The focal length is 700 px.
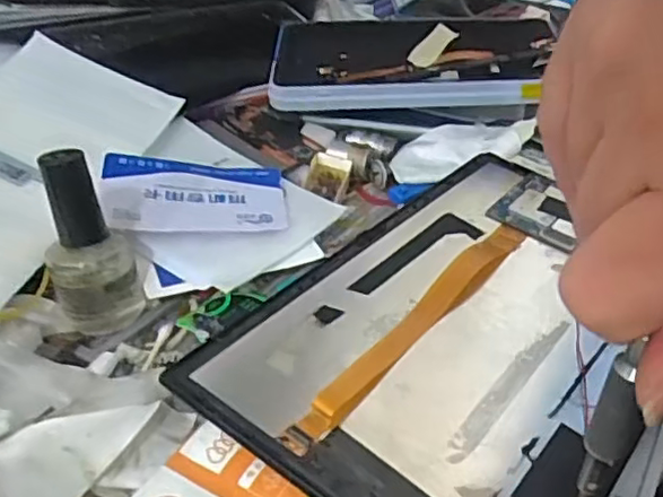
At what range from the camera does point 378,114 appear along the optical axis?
43.1cm

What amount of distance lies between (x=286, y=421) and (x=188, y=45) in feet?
1.072

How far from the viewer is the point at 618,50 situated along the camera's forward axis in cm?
14.2

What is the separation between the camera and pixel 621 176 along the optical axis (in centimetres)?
14.5

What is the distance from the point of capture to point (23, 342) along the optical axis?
0.965 feet

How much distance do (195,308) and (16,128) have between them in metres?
0.129

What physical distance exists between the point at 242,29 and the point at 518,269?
29.8cm

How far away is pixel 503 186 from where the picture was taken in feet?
1.272

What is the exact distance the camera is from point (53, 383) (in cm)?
26.4

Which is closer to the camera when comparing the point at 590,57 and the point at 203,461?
the point at 590,57

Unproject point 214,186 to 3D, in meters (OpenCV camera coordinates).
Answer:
(-0.057, -0.031, 0.366)

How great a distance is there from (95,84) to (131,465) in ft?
0.736

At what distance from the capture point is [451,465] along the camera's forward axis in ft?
0.803

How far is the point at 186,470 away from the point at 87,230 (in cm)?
10.7

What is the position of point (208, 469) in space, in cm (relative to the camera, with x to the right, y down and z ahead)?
(-4.2, 7.8, 25.5)

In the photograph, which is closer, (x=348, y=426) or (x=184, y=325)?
(x=348, y=426)

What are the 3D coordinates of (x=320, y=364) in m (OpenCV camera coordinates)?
(-0.003, 0.046, 0.283)

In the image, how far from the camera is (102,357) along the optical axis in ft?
0.961

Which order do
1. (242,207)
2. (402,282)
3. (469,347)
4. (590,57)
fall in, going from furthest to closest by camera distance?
(242,207) > (402,282) > (469,347) > (590,57)

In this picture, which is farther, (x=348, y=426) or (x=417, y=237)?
(x=417, y=237)

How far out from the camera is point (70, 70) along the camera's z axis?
400mm

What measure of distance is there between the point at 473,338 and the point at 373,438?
6.9 cm

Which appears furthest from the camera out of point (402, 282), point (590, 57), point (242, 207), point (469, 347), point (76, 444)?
point (242, 207)
